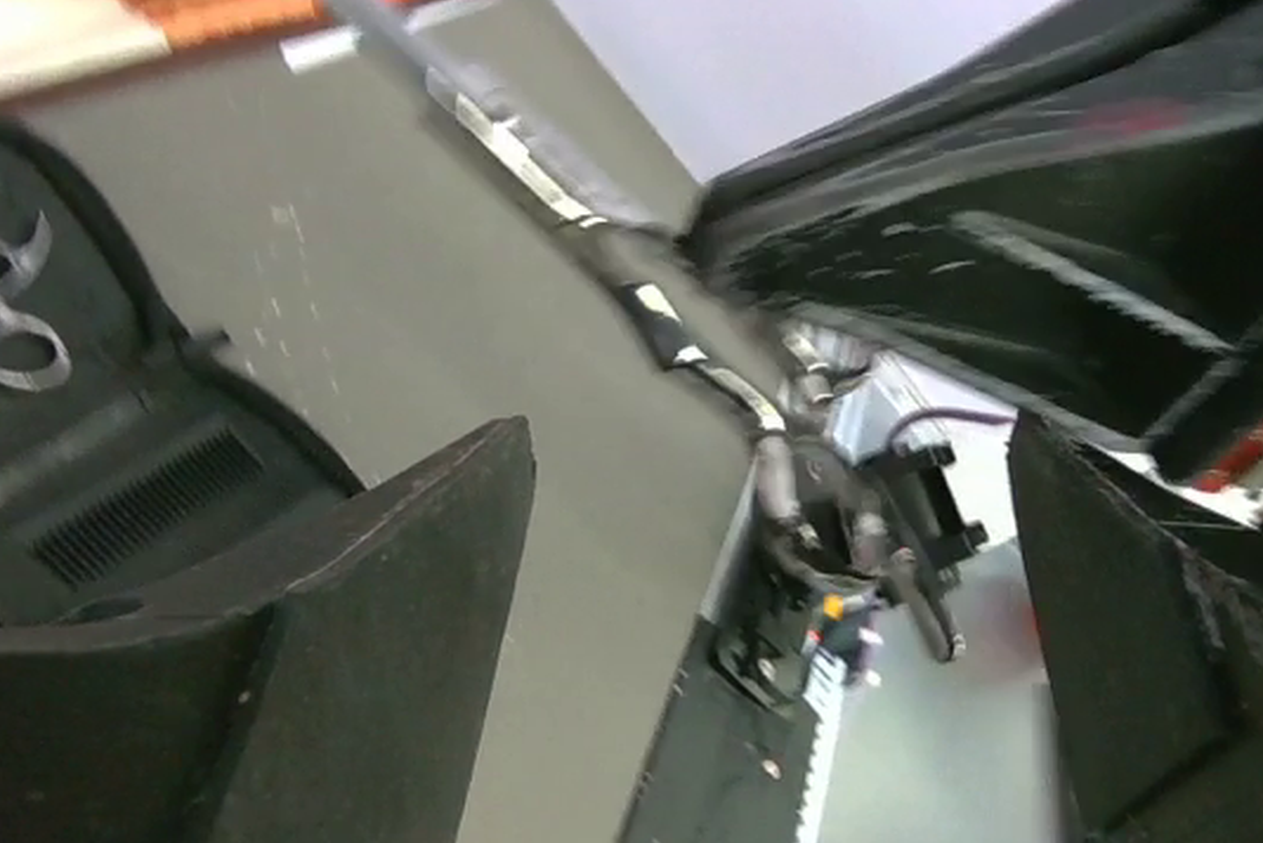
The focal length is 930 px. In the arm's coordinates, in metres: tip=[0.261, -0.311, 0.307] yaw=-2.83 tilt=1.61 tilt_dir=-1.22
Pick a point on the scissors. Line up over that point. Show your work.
Scissors: pixel (27, 258)
Going straight down, the gripper lands at: (113, 793)
Offset right in the image ≈ -0.108 m
Offset up in the image ≈ 0.150 m
Image right, in the arm's axes = (cos(yaw), sin(yaw)) = (cos(-2.83), sin(-2.83)) = (-0.952, -0.307)
Image up, in the arm's axes = (-sin(yaw), cos(yaw)) = (0.307, -0.952)
Move = offset right * image right + offset up * image up = -0.108 * (-0.952, -0.307) + 0.150 * (0.307, -0.952) = (0.149, -0.110) m
Target = tip + move = (0.261, -0.311) + (0.149, -0.110) = (0.410, -0.421) m
Distance to move = sqrt(0.149^2 + (-0.110)^2) = 0.185 m
Already lined up (within 0.02 m)? 0.185 >= 0.02, so no
